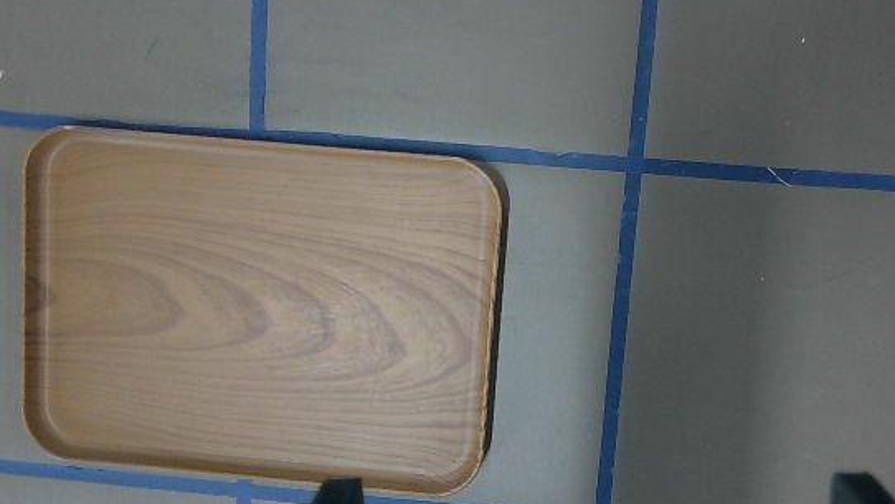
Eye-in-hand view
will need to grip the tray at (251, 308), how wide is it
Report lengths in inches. Roughly 12.3 inches
